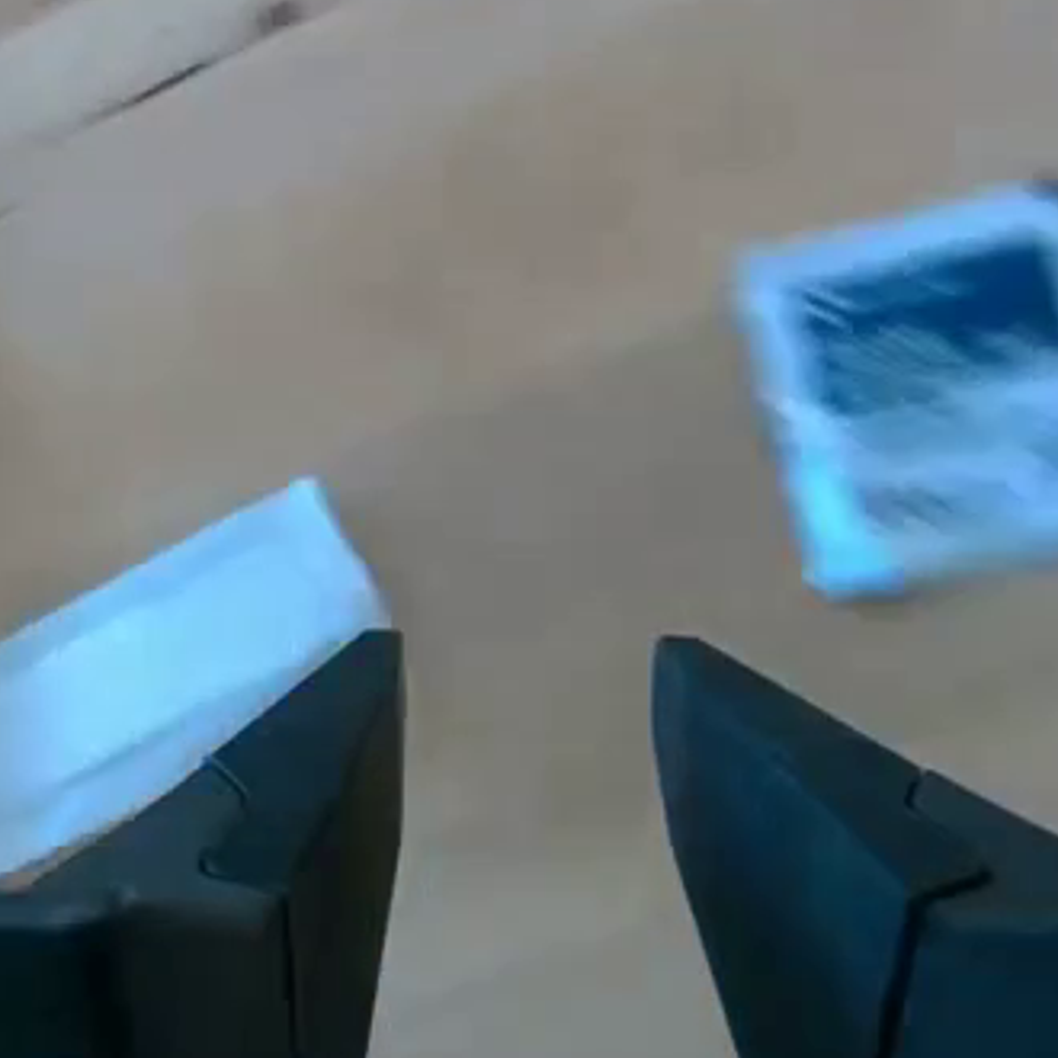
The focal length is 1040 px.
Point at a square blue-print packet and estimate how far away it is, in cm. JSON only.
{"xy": [950, 431], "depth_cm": 17.0}
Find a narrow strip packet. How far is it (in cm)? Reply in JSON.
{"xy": [129, 684], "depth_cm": 19.5}
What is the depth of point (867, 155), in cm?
17.3
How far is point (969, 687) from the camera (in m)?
0.17
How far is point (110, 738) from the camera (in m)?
0.20
